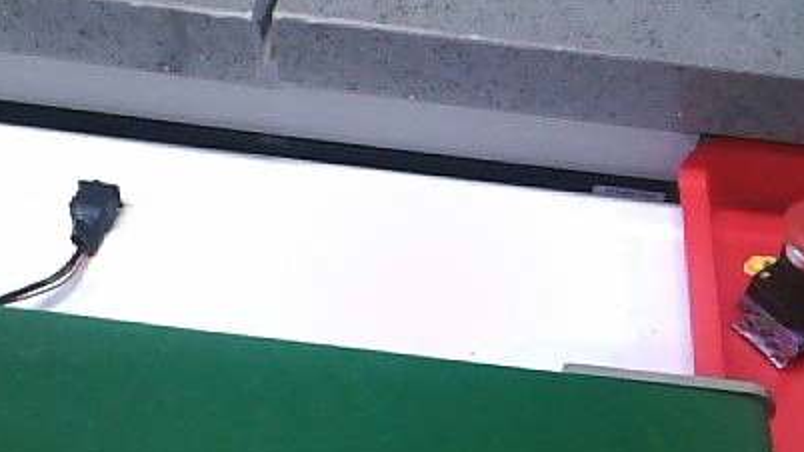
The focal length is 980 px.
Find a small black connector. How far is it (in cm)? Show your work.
Location: (95, 207)
Opposite edges: (75, 245), (105, 184)
Apparent size = √((105 - 75)² + (245 - 184)²) = 68 px
Real size ≈ 3.5 cm
Distance = focal length × real size / apparent size = 980 × 3.5 / 68 = 50.4 cm
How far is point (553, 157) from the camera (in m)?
0.526
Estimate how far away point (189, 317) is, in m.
0.469
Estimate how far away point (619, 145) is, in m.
0.511
